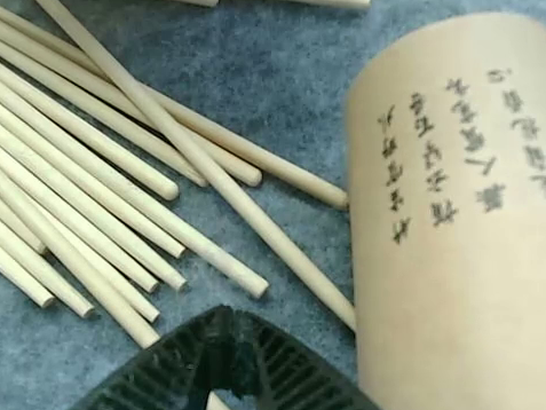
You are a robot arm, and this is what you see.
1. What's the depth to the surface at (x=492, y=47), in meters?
About 0.108 m
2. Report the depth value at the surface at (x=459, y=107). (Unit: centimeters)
About 10.2 cm
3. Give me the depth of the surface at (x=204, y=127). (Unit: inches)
About 6.4 in
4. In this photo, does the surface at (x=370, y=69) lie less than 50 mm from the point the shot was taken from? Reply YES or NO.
NO
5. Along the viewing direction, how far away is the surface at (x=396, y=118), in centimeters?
About 10.9 cm
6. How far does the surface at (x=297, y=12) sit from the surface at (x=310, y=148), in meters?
About 0.050 m
